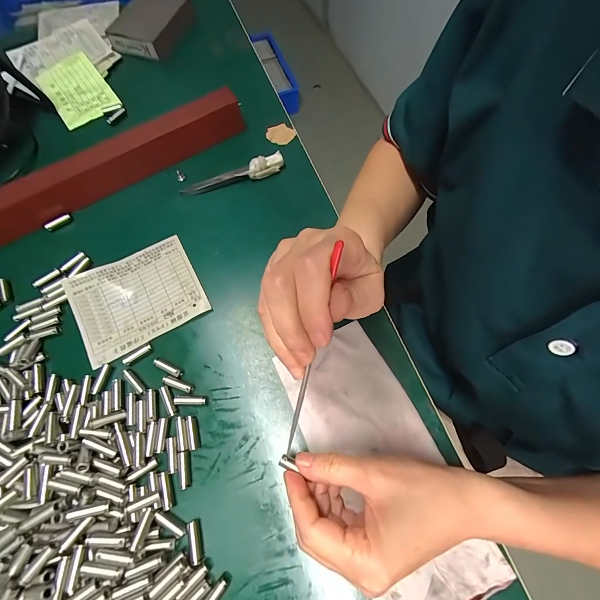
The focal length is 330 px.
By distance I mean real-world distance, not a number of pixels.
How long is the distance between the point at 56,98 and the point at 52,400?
0.352 meters

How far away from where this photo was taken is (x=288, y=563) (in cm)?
22.7

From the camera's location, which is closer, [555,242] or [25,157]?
[555,242]

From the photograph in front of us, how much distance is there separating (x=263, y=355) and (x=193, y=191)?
0.184 metres

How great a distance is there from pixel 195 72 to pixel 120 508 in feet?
1.595

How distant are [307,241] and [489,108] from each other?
0.132m

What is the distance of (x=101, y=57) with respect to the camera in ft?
1.363

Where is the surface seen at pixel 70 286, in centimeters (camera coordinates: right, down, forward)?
(-20.5, -1.2, 29.9)

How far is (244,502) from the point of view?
0.788ft

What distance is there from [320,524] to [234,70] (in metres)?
0.519

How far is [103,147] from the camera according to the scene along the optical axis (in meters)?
0.322

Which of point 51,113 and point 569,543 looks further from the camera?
point 51,113

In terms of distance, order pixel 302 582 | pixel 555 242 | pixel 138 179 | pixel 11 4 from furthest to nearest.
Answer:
pixel 11 4 > pixel 138 179 > pixel 302 582 > pixel 555 242

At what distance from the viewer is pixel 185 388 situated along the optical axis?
0.875 ft

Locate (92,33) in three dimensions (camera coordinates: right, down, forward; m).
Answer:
(-0.266, -0.340, 0.427)

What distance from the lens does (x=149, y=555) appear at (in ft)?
0.732

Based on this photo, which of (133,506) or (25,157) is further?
(25,157)

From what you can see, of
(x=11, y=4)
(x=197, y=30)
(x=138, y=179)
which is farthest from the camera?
(x=11, y=4)

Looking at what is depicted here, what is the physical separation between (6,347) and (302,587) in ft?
0.961

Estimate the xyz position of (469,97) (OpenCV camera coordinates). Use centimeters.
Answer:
(10.1, -12.1, 19.9)

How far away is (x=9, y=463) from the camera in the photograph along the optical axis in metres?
0.242

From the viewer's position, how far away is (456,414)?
14.31 inches

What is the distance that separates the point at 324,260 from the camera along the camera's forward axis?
15.1cm
